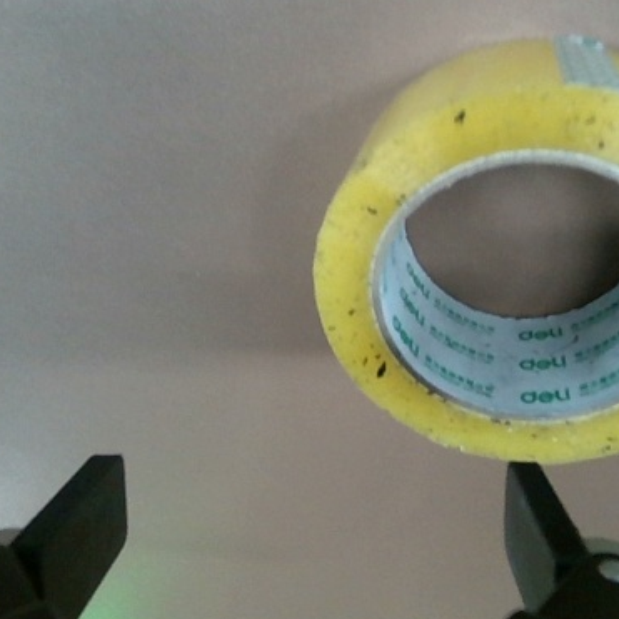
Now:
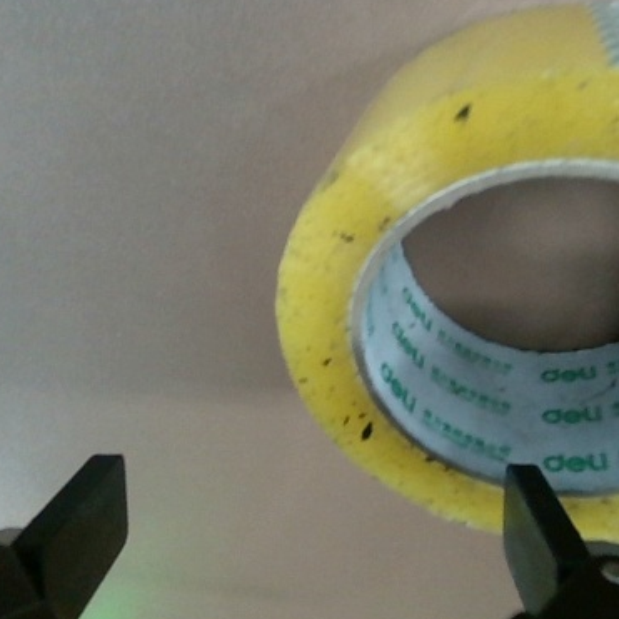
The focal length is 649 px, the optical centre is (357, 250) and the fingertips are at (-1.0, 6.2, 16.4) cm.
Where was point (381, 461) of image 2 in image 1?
[391, 395]
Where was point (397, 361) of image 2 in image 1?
[404, 317]
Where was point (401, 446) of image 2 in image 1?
[408, 382]
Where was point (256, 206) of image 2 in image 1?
[286, 195]
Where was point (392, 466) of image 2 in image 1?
[401, 400]
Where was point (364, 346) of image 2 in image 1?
[381, 299]
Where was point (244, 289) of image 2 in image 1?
[273, 267]
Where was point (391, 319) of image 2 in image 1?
[398, 284]
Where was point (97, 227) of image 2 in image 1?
[148, 218]
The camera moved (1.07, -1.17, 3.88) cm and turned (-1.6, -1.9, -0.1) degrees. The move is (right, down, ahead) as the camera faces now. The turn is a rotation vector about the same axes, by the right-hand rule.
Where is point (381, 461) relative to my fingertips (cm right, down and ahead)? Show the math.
Same point in image 1: (391, 395)
Lens distortion: small
With the camera's turn undone = (391, 395) rotated by (1.6, 1.9, 0.1) degrees = (412, 376)
Shift in y = 376 - 461 = -85 px
Pixels from centre = 376 - 250 = 126 px
Depth = (focal length * move down - pixels from centre * move ahead) / shift = (649 * (-1.17) - 126 * 3.88) / (-85) = (-759.33 - 488.88) / (-85) = -1248.21 / (-85) = 14.7 cm
Right of the camera = (x - centre x) * depth / focal length = (381 - 357) * 14.7 / 649 = 0.5 cm
Down from the camera = (y - centre y) * depth / focal length = (461 - 250) * 14.7 / 649 = 4.8 cm
From the fingertips = (right, down, depth) - fingertips = (0.5, 4.8, 14.7) - (-1.0, 6.2, 16.4) = (1.5, -1.4, -1.7) cm
Would the fingertips close on that exact spot? maybe
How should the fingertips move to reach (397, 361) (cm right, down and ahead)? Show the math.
Same point in image 1: (404, 317)
Lens distortion: small
With the camera's turn undone = (404, 317) rotated by (1.6, 1.9, 0.1) degrees = (425, 299)
Shift in y = 299 - 361 = -62 px
Pixels from centre = 299 - 250 = 49 px
Depth = (focal length * move down - pixels from centre * move ahead) / shift = (649 * (-1.17) - 49 * 3.88) / (-62) = (-759.33 - 190.12) / (-62) = -949.45 / (-62) = 15.3 cm
Right of the camera = (x - centre x) * depth / focal length = (397 - 357) * 15.3 / 649 = 0.9 cm
Down from the camera = (y - centre y) * depth / focal length = (361 - 250) * 15.3 / 649 = 2.6 cm
From the fingertips = (right, down, depth) - fingertips = (0.9, 2.6, 15.3) - (-1.0, 6.2, 16.4) = (1.9, -3.6, -1.1) cm
Would the fingertips close on that exact spot? no
